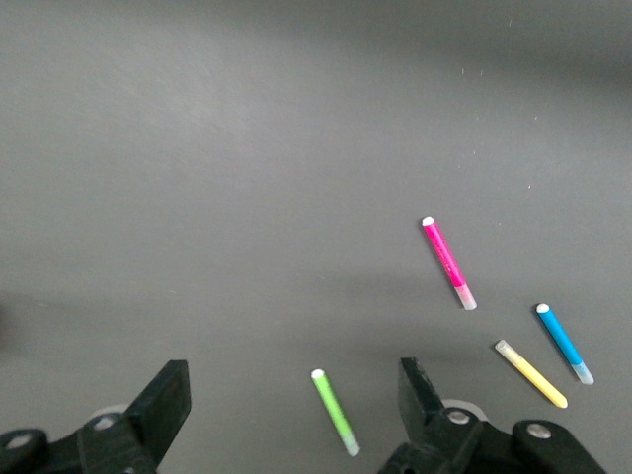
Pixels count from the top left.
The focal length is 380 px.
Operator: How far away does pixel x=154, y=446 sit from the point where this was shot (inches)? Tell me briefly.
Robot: The z-distance from the camera to pixel x=154, y=446 is 4.8 in.
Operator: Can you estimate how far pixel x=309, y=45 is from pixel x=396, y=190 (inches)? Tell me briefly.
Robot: The straight-line distance between pixel x=396, y=190 and pixel x=309, y=45 is 7.7 in.
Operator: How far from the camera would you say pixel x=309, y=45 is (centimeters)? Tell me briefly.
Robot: From the viewpoint of this photo, pixel x=309, y=45 is 43.7 cm away.
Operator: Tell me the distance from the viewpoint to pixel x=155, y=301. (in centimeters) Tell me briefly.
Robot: The z-distance from the camera to pixel x=155, y=301 is 48.3 cm.
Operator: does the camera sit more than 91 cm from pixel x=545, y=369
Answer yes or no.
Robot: No
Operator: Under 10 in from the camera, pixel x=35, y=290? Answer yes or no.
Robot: No
